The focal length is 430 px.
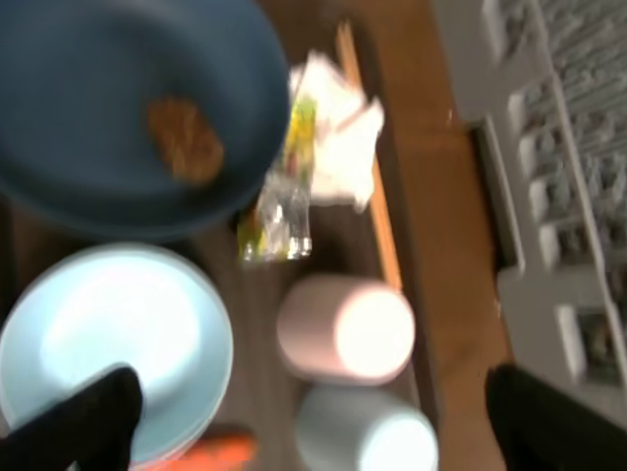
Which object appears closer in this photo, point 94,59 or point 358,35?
point 94,59

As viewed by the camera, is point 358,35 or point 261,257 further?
point 358,35

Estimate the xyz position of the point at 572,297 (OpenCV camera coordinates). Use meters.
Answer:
(0.215, 0.051, 0.348)

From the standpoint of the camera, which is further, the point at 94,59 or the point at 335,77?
the point at 335,77

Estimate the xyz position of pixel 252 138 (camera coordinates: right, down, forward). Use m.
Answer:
(-0.044, -0.071, 0.311)

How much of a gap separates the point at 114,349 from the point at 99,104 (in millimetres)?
164

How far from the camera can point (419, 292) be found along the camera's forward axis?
1.231 feet

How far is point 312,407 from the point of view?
0.303 m

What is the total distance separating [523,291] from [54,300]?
1.228 ft

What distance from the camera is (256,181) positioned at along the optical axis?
0.281 meters

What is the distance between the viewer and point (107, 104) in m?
0.291

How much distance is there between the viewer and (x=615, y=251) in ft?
1.536

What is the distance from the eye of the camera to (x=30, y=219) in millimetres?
265

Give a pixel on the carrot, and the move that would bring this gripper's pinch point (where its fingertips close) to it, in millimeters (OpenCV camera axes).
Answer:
(214,450), offset (-63, 104, 176)

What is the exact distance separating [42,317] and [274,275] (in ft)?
0.495

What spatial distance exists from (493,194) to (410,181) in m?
0.090

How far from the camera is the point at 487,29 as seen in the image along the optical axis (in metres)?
0.384

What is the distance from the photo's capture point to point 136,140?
295mm
